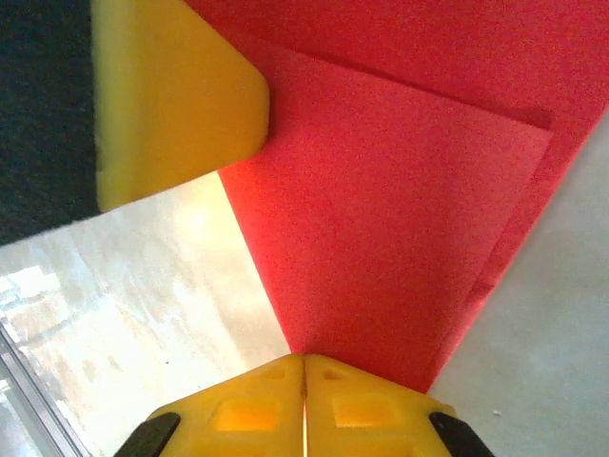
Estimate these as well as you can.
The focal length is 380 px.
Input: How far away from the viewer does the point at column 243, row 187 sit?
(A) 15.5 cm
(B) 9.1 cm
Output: B
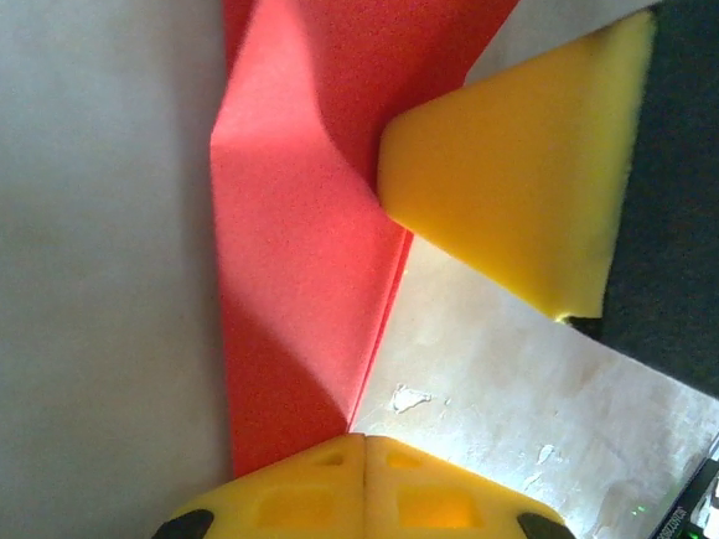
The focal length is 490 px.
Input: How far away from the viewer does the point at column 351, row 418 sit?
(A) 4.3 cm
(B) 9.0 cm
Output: B
